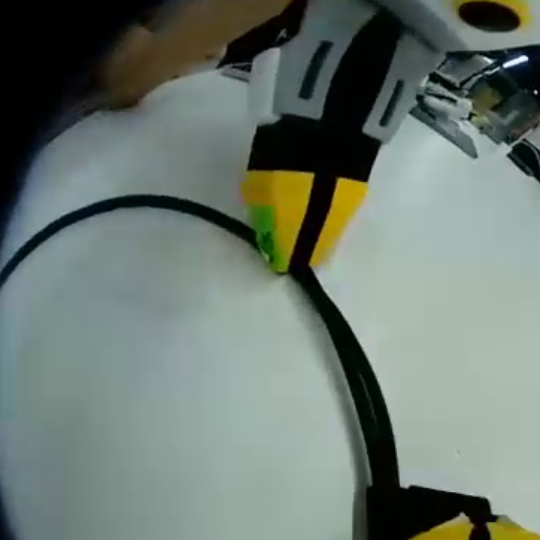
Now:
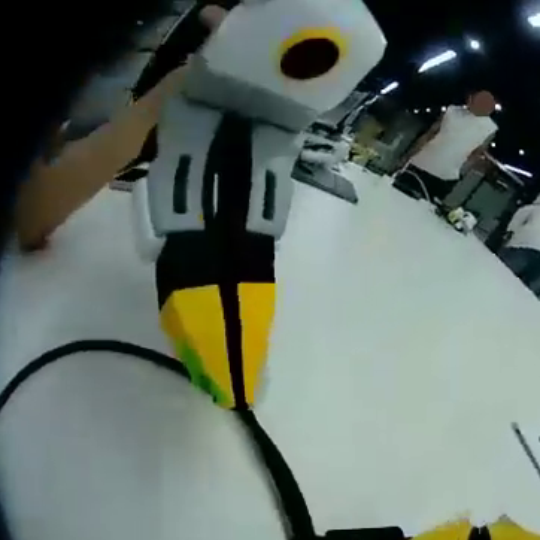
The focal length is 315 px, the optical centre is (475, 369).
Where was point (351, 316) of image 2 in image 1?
[469, 259]
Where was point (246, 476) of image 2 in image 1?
[325, 394]
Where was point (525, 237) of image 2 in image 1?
out of view
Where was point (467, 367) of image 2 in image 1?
out of view
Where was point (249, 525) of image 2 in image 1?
[313, 457]
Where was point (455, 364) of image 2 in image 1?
out of view
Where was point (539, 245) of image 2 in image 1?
out of view
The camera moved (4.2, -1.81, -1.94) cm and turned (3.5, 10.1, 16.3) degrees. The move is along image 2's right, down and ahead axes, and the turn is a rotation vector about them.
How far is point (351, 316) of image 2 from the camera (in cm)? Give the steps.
Match in image 1: (469, 259)
Lens distortion: too large to triangulate
Depth: about 27.8 cm
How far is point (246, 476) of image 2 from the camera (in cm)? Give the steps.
Match in image 1: (325, 394)
Lens distortion: too large to triangulate
Depth: about 11.7 cm
